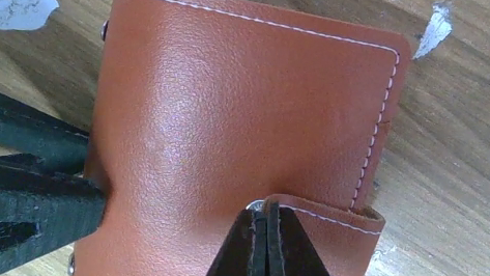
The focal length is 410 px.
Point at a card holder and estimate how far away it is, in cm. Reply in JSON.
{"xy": [223, 111], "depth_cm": 9.7}
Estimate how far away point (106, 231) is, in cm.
11.0
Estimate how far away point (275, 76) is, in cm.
9.5
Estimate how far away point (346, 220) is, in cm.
10.0
